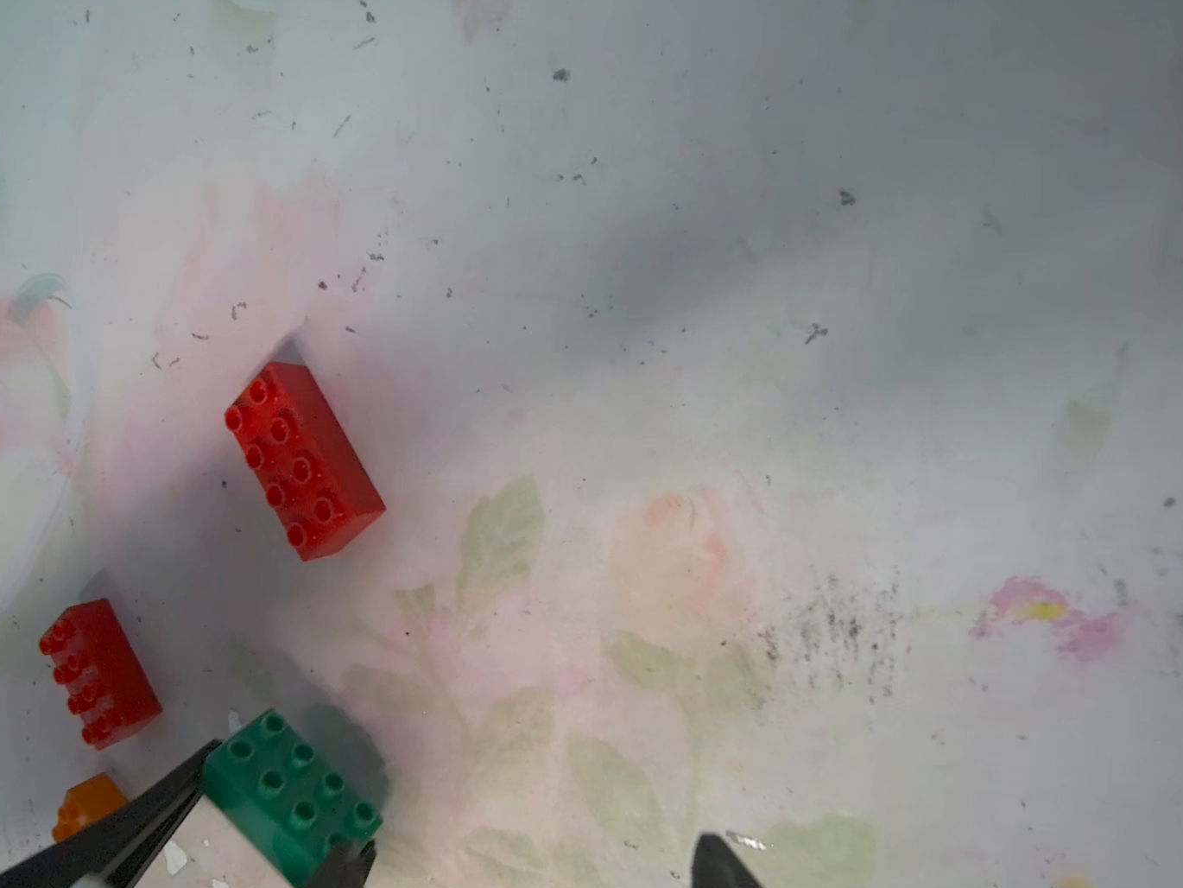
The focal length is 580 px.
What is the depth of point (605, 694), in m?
0.204
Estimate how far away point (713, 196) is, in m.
0.168
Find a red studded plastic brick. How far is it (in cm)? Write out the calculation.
Position in the image: (304, 472)
Opposite edges: (259, 482), (345, 434)
Span in the image = √((345 - 259)² + (482 - 434)²) = 98 px
True span ≈ 3.7 cm
Distance = focal length × true span / span in the image = 580 × 3.7 / 98 = 21.9 cm
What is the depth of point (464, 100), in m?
0.195
